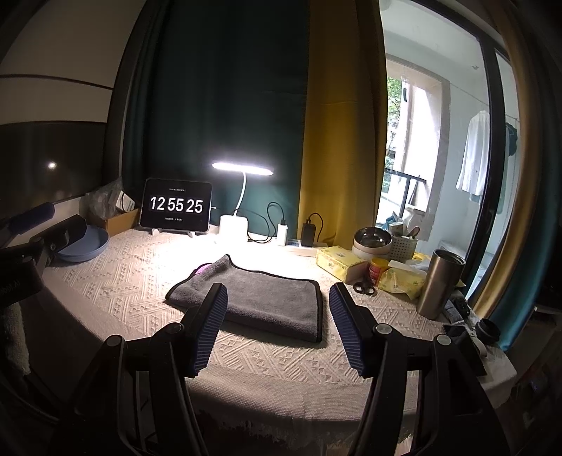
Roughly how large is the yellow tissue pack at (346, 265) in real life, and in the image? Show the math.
Real span ~ 14.7 cm
Edges: (319, 249), (363, 276)
Apparent span = sqrt((363 - 319)**2 + (276 - 249)**2) = 52 px
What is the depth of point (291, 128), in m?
0.636
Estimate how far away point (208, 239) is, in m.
0.685
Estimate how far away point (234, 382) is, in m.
0.237
